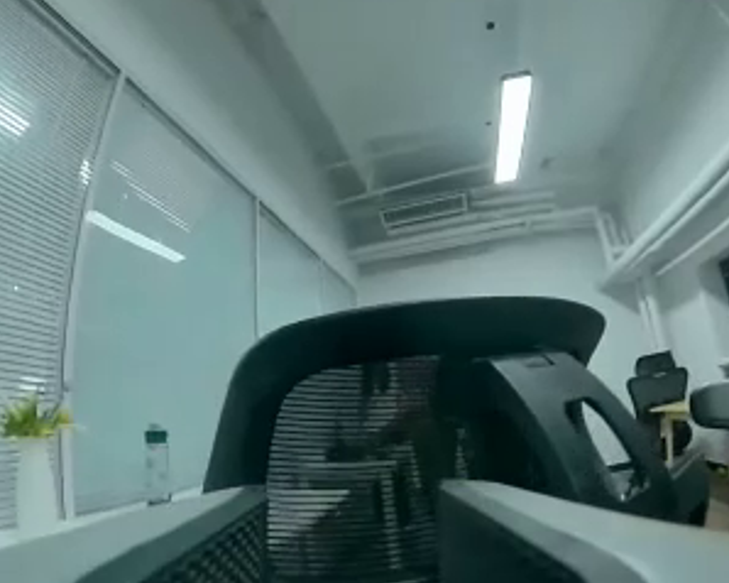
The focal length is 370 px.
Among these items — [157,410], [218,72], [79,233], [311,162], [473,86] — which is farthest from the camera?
[311,162]

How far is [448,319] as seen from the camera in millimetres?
184

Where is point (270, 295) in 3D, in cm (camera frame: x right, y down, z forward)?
(-55.8, 1.9, 214.0)

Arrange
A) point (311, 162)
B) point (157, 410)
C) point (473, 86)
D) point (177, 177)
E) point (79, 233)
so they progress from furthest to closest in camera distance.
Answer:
point (311, 162) > point (473, 86) > point (177, 177) > point (157, 410) > point (79, 233)

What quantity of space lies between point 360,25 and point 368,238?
7.379 feet

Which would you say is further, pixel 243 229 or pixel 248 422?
pixel 243 229

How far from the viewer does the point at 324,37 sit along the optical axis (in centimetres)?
213.8

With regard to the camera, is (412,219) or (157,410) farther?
(412,219)

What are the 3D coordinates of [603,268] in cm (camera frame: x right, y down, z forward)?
(251.4, -26.5, 355.5)

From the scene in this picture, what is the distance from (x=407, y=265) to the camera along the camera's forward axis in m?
4.084

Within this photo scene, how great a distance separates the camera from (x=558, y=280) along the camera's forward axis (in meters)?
3.641

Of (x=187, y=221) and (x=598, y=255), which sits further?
(x=598, y=255)

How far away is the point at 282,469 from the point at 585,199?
167.21 inches

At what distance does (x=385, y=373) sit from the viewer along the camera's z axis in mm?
196

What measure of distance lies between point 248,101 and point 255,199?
0.696 m

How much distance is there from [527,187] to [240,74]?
2823mm

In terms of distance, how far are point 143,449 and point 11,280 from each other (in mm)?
669

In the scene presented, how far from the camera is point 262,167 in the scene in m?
2.280

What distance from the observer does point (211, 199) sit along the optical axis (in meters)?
1.699

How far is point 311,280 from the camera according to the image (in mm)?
2840

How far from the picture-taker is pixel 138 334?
3.729 feet

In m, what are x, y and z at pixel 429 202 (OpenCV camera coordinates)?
(0.631, -0.870, 3.530)

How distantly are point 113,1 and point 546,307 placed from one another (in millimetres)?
1884
